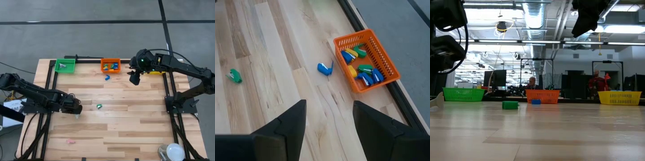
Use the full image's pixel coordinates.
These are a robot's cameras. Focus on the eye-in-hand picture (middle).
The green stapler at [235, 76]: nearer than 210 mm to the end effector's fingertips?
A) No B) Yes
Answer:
A
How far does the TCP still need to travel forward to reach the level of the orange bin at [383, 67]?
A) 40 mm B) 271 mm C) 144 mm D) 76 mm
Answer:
B
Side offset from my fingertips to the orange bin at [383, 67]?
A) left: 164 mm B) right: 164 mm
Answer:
B
